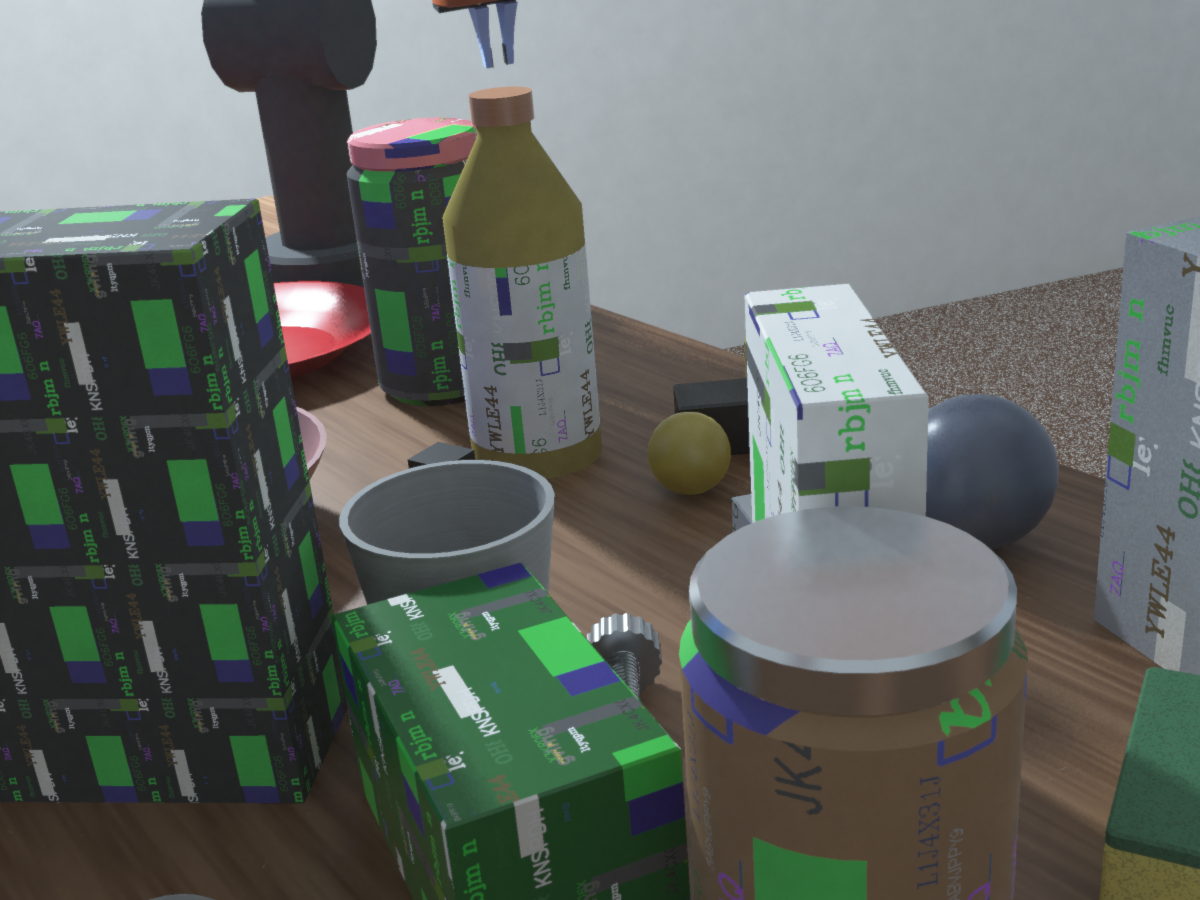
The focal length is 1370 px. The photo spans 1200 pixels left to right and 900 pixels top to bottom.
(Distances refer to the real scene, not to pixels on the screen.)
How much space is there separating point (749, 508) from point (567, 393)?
13.1cm

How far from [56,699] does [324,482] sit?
0.849ft

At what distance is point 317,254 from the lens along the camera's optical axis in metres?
0.98

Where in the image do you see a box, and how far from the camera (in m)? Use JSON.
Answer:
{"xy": [508, 749], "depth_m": 0.370}

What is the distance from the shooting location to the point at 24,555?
17.19 inches

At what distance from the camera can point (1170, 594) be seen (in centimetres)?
48.9

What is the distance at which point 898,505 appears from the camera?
14.72 inches

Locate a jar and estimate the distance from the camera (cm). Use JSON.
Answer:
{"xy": [853, 711], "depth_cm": 30.1}

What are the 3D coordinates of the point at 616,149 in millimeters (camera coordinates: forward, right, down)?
(3128, 38, -686)

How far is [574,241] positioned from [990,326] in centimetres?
294.1

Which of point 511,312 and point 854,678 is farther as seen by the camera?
point 511,312

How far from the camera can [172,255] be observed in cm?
38.9

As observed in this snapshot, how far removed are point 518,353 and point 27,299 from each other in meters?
0.29

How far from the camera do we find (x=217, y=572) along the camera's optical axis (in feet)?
1.42

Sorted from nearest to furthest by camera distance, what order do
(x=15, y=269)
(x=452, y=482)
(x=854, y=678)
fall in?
1. (x=854, y=678)
2. (x=15, y=269)
3. (x=452, y=482)

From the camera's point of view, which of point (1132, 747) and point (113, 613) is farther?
point (113, 613)

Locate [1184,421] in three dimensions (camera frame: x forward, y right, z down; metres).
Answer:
(0.463, 0.198, -0.010)

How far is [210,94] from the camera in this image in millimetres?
2783

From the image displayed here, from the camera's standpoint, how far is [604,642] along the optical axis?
1.649 ft
